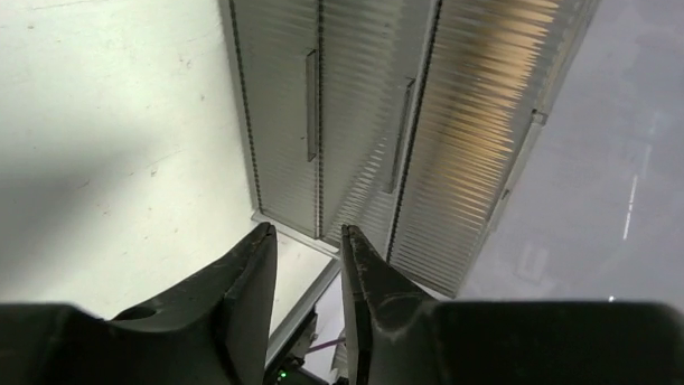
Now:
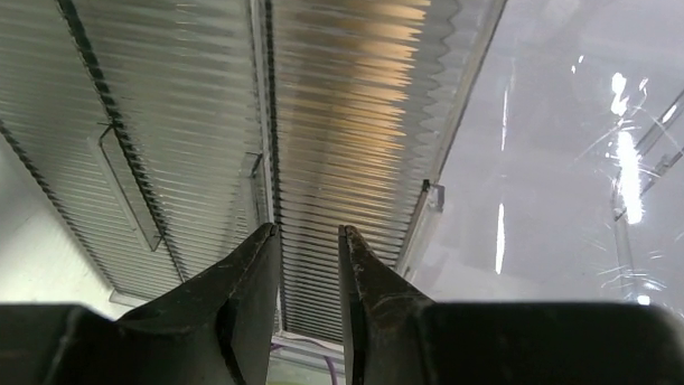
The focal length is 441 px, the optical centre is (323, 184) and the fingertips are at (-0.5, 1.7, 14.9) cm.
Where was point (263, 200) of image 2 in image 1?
[407, 117]
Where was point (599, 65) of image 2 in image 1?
out of view
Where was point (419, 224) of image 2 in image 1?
[523, 145]
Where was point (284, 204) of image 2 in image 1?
[419, 133]
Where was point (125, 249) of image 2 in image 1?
[284, 161]
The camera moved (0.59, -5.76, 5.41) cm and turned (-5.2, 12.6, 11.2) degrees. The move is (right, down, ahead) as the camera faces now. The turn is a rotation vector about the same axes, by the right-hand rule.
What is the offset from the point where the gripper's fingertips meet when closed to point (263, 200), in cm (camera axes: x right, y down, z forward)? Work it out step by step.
Same point in image 1: (407, 117)
Lens distortion: small
With the camera's turn undone = (407, 117) rotated by (5.2, -12.6, -11.2) degrees = (292, 71)
Parallax in y = 71 − 200 = -129 px
Pixels from centre = 71 − 184 = -113 px
Depth = (focal length × move down − pixels from centre × move ahead) ÷ parallax = (441 × (-5.76) − (-113) × 5.41) ÷ (-129) = (-2540.16 − (-611.33)) ÷ (-129) = -1928.83 ÷ (-129) = 15.0 cm
Right of the camera = (x − centre x) × depth ÷ focal length = (263 − 323) × 15.0 ÷ 441 = -2.0 cm
Down from the camera = (y − centre y) × depth ÷ focal length = (200 − 184) × 15.0 ÷ 441 = 0.5 cm
From the fingertips = (right, down, depth) − fingertips = (-2.0, 0.5, 15.0) − (-0.5, 1.7, 14.9) = (-1.5, -1.2, 0.1) cm
Would the fingertips close on that exact spot? maybe
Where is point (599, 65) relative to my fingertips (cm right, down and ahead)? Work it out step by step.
Same point in image 1: out of view, so can't triangulate
Depth ≈ 27.2 cm
Right of the camera ≈ 17.2 cm
Down from the camera ≈ -7.4 cm
From the fingertips = (right, down, depth) − fingertips = (17.2, -7.4, 27.2) − (-0.5, 1.7, 14.9) = (17.7, -9.1, 12.3) cm
Would the fingertips close on that exact spot? no
